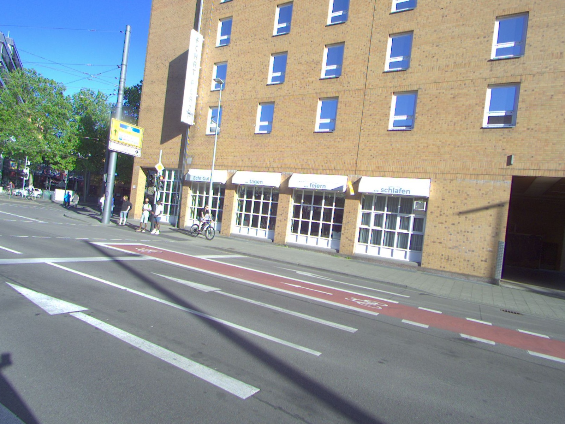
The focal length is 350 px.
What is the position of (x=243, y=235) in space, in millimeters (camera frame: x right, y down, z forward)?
(-2345, 1339, 20731)

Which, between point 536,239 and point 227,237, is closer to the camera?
point 227,237

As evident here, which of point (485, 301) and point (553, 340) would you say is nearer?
point (553, 340)

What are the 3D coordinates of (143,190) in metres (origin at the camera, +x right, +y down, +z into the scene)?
(-10.55, -1.54, 26.20)

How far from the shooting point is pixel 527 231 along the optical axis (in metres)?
27.6

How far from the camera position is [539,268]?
24676 mm

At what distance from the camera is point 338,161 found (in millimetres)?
17975

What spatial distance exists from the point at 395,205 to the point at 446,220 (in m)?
2.40

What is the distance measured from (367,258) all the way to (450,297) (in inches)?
242

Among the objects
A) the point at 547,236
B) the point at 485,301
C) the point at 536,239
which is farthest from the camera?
the point at 547,236

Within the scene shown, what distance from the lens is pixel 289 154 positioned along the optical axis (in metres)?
19.4

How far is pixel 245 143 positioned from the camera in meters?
21.0

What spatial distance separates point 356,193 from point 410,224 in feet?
9.45

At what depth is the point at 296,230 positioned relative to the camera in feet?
70.6

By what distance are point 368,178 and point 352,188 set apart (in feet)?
2.89

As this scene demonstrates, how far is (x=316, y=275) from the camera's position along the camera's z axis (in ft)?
38.1

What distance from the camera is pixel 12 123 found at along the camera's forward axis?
5292cm

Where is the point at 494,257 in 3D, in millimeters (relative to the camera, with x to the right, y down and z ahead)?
(8600, 1775, 14421)

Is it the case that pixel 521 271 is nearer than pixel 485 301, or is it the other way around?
pixel 485 301

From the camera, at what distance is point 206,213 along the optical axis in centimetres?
1880

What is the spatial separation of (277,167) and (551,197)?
1485 cm

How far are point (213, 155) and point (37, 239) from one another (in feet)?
41.2

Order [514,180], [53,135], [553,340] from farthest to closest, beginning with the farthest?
[53,135] > [514,180] > [553,340]
